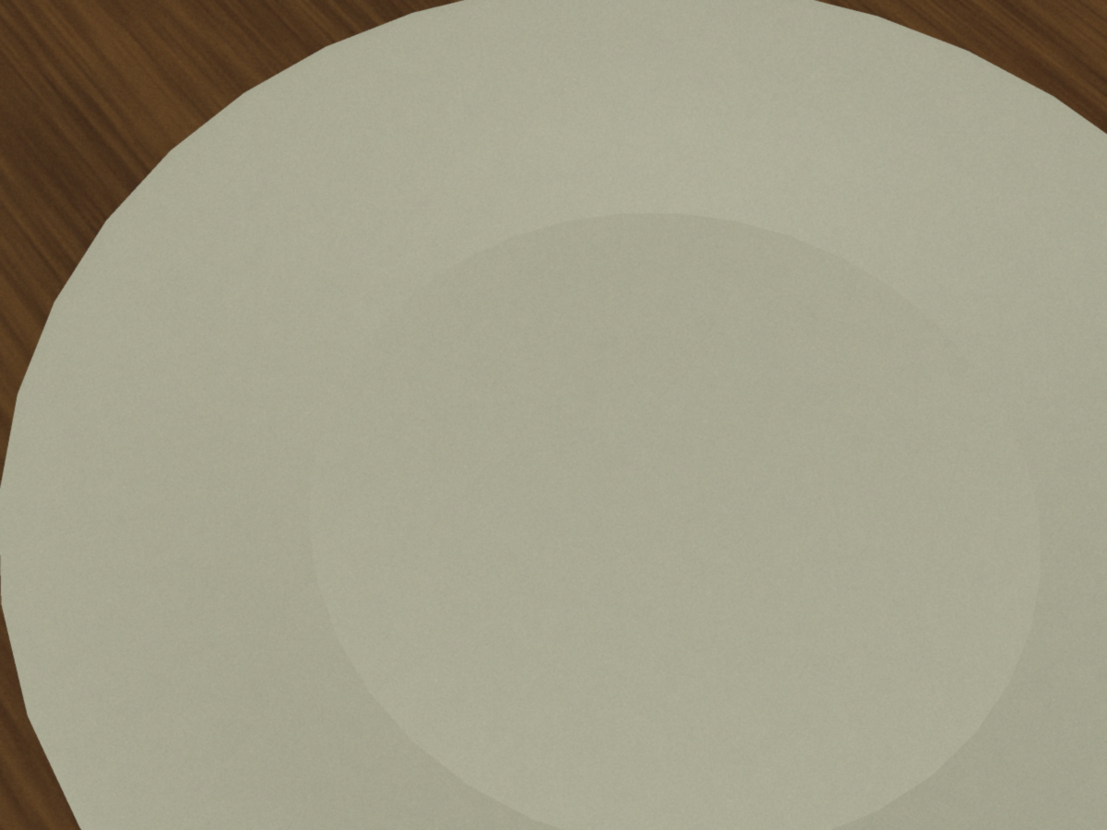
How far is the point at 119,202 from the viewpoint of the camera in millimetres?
329

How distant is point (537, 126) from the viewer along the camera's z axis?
331mm

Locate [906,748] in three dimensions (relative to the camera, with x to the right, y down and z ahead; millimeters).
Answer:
(60, 57, 266)

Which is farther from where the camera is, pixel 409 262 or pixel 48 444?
pixel 409 262

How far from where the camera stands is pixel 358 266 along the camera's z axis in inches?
12.31

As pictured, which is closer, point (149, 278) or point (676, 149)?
point (149, 278)

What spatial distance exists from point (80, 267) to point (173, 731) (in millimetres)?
93

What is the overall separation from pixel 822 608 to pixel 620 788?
0.165ft

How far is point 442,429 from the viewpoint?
29.7 cm

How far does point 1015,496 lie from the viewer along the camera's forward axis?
0.964ft

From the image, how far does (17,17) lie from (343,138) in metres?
0.095

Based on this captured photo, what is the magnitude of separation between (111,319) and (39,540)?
0.156ft

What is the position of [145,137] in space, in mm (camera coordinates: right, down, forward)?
(-89, -60, 340)

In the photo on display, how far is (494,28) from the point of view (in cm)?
33.3

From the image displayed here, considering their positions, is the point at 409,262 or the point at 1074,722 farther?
the point at 409,262

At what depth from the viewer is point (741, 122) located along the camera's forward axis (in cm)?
33.3

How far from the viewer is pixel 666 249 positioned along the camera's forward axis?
323mm

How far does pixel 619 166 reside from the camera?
1.085 ft

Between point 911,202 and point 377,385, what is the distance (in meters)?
0.118

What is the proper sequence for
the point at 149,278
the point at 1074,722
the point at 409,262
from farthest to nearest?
1. the point at 409,262
2. the point at 149,278
3. the point at 1074,722

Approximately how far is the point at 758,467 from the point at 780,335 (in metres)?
0.032

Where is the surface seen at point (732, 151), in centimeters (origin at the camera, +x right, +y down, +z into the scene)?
(3.8, -5.6, 33.2)

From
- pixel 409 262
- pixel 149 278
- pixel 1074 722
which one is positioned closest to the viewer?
pixel 1074 722
